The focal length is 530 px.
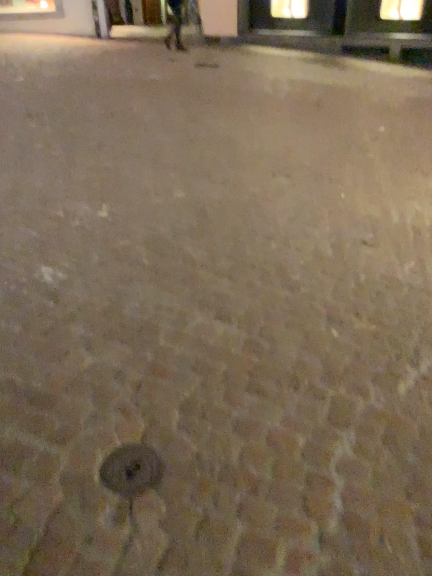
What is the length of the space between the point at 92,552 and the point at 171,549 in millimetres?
198

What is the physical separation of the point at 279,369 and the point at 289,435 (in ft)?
1.17

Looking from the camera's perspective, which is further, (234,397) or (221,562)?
(234,397)

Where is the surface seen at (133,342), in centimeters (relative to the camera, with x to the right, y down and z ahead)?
(-34, 22, 214)

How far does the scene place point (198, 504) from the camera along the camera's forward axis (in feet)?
4.85

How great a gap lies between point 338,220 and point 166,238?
1.21 meters

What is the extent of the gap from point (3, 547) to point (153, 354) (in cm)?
90

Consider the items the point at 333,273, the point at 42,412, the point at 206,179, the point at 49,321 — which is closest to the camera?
the point at 42,412

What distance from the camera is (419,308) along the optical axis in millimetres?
2564

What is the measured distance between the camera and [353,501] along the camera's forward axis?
152 cm

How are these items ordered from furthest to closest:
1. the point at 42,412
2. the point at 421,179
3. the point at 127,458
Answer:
1. the point at 421,179
2. the point at 42,412
3. the point at 127,458

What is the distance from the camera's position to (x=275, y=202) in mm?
3772

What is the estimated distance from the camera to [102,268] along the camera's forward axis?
269cm

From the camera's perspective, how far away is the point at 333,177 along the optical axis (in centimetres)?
442

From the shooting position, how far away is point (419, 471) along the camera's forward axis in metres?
1.64

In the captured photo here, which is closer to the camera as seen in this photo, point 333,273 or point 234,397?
point 234,397

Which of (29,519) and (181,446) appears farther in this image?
(181,446)

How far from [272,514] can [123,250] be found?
1.78 meters

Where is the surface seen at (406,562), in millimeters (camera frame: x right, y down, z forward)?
(491, 706, 1361)

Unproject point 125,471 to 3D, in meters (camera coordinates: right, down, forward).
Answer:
(-0.27, 0.55, 1.57)

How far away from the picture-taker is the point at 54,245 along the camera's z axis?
2906mm

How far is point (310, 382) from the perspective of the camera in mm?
1993

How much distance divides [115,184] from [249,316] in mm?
1941
